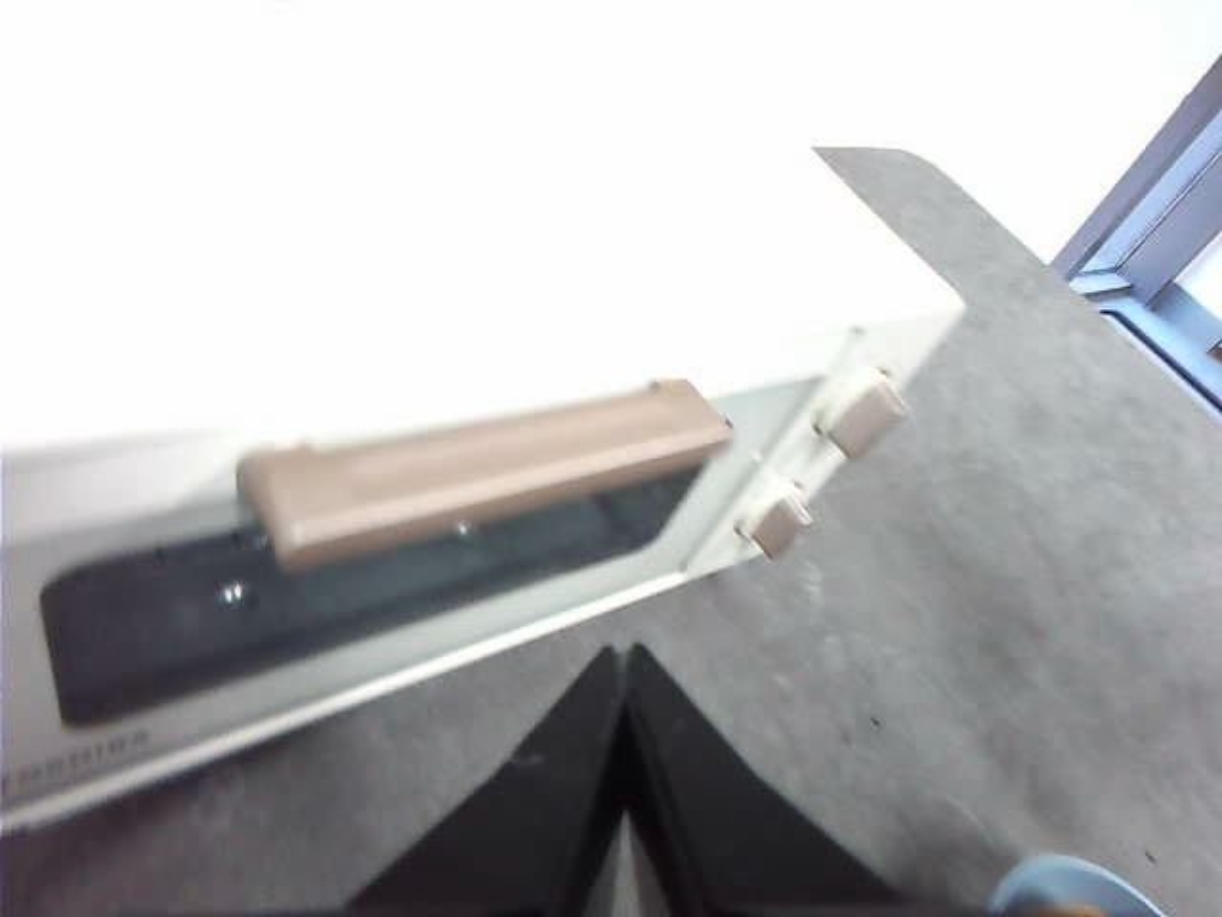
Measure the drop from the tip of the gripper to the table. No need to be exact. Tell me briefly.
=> The tips are 10 inches up.
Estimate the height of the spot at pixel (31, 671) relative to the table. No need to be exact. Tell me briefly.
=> Its height is 5 inches.
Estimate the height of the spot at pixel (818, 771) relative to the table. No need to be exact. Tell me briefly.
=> Its height is 0 inches.
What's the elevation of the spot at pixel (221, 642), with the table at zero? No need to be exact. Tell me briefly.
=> Its height is 4 inches.
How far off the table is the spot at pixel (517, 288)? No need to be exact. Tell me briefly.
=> It's 8 inches up.
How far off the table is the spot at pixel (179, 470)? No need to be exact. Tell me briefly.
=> Its height is 8 inches.
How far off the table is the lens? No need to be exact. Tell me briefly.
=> The camera is at 14 inches.
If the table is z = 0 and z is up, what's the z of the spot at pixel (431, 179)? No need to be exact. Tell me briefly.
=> It's 8 inches up.
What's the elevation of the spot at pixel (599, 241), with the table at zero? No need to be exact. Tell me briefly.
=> It's 8 inches up.
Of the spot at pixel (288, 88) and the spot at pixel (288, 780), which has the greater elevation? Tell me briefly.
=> It's the spot at pixel (288, 88).
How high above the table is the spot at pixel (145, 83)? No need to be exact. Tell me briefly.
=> It's 8 inches up.
